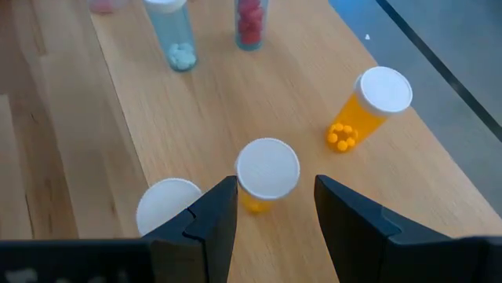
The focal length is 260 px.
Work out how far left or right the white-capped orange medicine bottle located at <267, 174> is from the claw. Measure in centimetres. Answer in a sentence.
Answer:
For the fingers to line up with the white-capped orange medicine bottle located at <267, 174>, the hand should shift 0.6 centimetres left.
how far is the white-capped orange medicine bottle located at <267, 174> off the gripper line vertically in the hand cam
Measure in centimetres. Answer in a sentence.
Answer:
According to the wrist camera, the white-capped orange medicine bottle located at <267, 174> sits relative to the claw's center line at 0.8 centimetres up.
